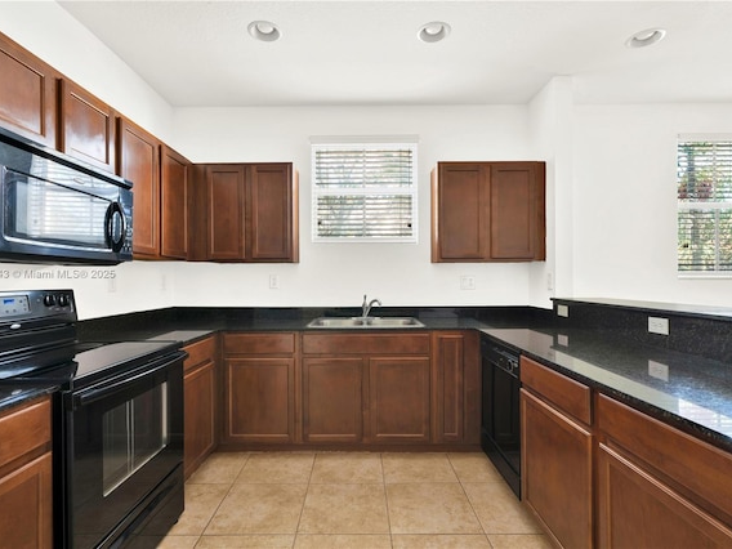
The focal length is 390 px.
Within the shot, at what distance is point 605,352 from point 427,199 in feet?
6.06

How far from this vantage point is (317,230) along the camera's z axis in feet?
10.8

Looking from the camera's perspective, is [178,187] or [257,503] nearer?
[257,503]

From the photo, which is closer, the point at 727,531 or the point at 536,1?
the point at 727,531

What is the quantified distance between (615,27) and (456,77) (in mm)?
947

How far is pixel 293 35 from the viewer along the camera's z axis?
2263 millimetres

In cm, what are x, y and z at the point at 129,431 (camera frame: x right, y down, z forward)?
(-97, 64, 159)

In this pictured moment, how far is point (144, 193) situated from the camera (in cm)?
230

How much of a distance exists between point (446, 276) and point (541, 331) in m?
0.93

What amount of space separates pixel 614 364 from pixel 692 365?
29 centimetres

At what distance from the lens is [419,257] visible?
3270 millimetres

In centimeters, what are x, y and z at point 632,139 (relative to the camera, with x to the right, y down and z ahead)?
(219, -111, 323)

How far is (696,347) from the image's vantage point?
1.70m

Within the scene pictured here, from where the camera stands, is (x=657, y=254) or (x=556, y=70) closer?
(x=556, y=70)

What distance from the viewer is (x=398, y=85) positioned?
2.87 m

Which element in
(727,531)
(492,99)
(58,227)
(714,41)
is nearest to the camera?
(727,531)

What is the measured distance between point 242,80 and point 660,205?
11.3 feet

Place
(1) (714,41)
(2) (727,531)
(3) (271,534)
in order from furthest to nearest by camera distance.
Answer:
(1) (714,41) > (3) (271,534) > (2) (727,531)

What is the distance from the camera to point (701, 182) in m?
3.30

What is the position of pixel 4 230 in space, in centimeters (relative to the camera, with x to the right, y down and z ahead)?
(-123, -15, 131)

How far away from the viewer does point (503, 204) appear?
2.93m

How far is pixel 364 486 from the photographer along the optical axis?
231 cm

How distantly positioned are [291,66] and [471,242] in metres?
1.76
